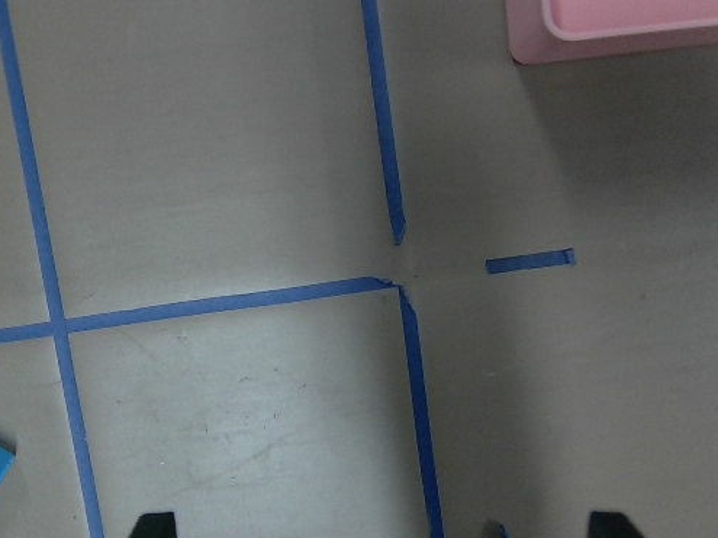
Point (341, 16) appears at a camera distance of 445 mm.
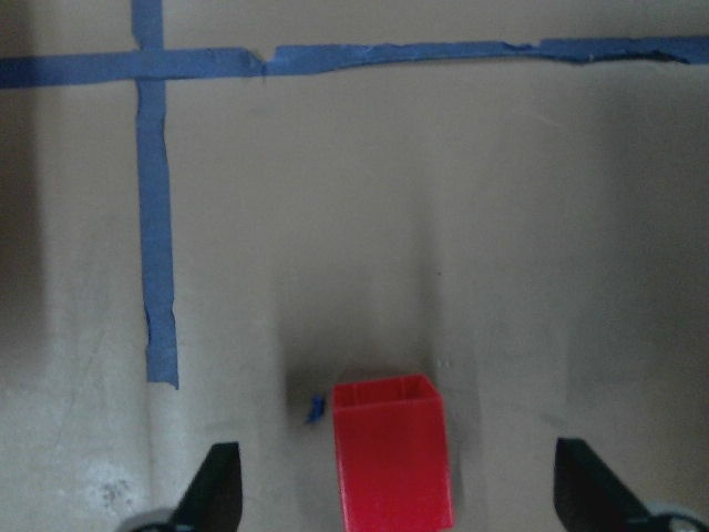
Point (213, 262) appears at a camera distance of 173 mm.
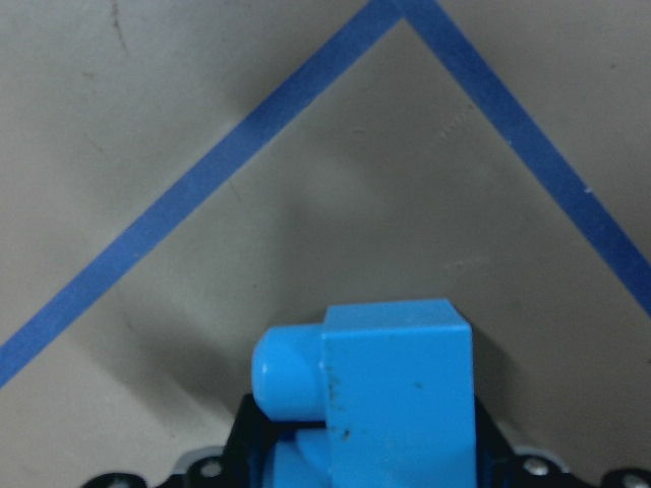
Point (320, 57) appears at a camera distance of 140 mm.
